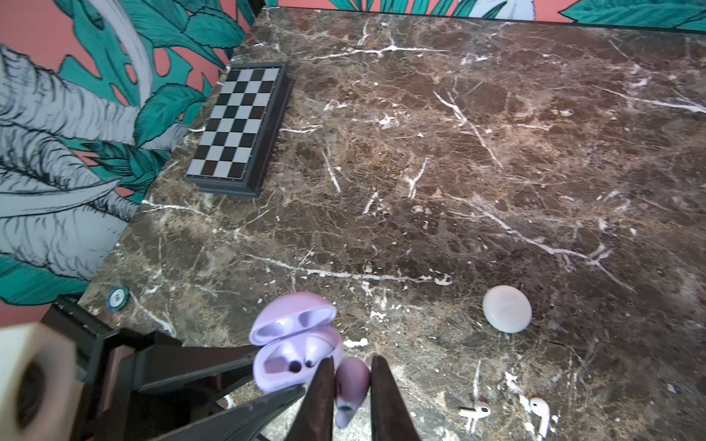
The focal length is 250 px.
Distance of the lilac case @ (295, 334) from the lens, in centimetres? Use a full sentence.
From the viewpoint of this photo, the lilac case @ (295, 334) is 13.7 centimetres away.
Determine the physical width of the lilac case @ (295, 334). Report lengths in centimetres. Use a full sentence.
A grasp on the lilac case @ (295, 334) requires a jaw opening of about 4.1 centimetres.
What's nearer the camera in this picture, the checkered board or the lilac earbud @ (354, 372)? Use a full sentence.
Comparing how far the checkered board and the lilac earbud @ (354, 372) are from the camera, the nearer is the lilac earbud.
